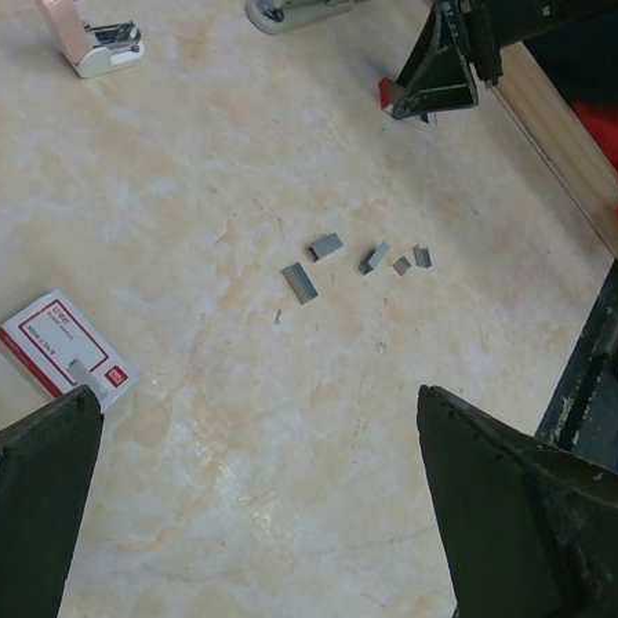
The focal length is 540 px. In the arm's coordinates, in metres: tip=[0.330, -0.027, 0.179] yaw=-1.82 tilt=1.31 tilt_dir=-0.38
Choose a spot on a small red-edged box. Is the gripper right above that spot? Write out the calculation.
Small red-edged box: pixel (51, 338)
Going straight down, the gripper lands at: (125, 480)
Gap right in the picture ≈ -0.049 m
Gap up in the picture ≈ 0.068 m
Picture right, in the arm's axes = (cos(yaw), sin(yaw)) = (cos(-1.82), sin(-1.82)) = (-0.247, -0.969)
Picture up, in the arm's axes = (-sin(yaw), cos(yaw)) = (0.969, -0.247)
Move = gap right × picture right + gap up × picture up = -0.049 × (-0.247, -0.969) + 0.068 × (0.969, -0.247) = (0.078, 0.031) m
Goal = tip + move = (0.330, -0.027) + (0.078, 0.031) = (0.408, 0.004) m
Distance to move = √(0.078² + 0.031²) = 0.084 m
Lined up (within 0.02 m)? 0.084 ≥ 0.02, so no
